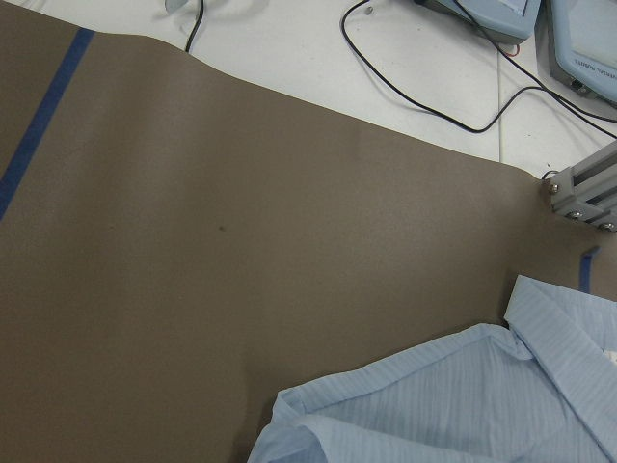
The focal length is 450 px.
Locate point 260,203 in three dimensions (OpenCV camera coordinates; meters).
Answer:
(-0.031, -0.020, 0.293)

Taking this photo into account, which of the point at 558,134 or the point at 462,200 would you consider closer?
the point at 462,200

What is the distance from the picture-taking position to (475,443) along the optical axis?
273 mm

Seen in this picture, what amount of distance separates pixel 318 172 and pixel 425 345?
13.6 cm

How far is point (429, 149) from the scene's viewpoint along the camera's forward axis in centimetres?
35.0

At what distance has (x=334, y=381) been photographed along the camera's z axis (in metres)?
0.263

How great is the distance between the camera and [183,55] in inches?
12.43

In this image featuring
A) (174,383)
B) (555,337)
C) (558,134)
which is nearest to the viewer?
(174,383)

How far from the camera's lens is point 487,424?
11.02 inches

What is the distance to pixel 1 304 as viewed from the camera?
0.228 meters

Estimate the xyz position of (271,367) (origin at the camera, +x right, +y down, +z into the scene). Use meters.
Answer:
(-0.021, 0.077, 0.257)

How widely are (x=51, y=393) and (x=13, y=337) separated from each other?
35 mm

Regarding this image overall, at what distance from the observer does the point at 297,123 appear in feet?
1.062

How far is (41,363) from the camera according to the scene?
0.735 feet

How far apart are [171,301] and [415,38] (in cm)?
45.8

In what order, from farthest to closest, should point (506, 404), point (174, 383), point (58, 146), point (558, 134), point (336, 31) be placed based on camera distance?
point (558, 134), point (336, 31), point (506, 404), point (58, 146), point (174, 383)

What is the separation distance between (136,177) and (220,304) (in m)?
0.093

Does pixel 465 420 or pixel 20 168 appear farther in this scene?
pixel 465 420

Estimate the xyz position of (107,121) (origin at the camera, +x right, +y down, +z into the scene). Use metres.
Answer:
(-0.127, -0.071, 0.282)

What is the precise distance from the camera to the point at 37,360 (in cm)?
22.4

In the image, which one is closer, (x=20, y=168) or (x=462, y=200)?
(x=20, y=168)

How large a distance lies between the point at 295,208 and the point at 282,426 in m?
0.133

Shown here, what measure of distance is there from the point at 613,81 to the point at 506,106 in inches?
6.51
